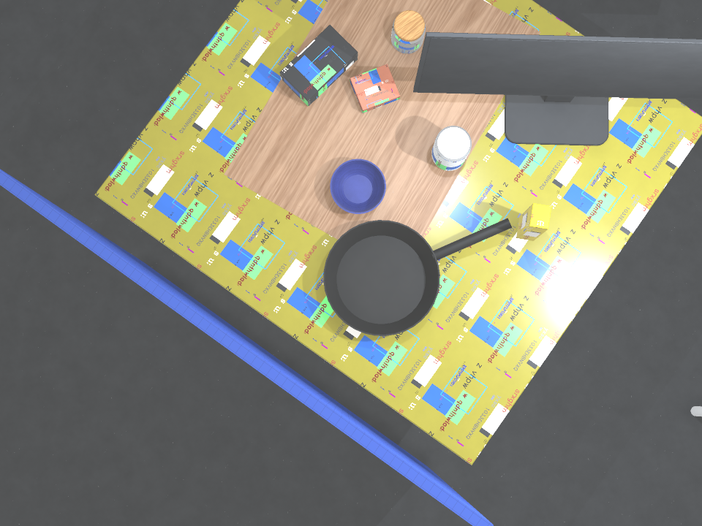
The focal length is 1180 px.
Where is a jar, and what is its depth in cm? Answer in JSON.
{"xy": [408, 31], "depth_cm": 243.0}
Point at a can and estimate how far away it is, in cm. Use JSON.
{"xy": [451, 147], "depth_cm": 239.2}
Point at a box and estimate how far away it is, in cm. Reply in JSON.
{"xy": [319, 65], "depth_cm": 246.4}
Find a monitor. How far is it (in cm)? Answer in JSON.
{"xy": [559, 78], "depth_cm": 228.3}
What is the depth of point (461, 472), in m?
3.304
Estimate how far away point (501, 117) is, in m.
2.512
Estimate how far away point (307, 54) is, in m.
2.466
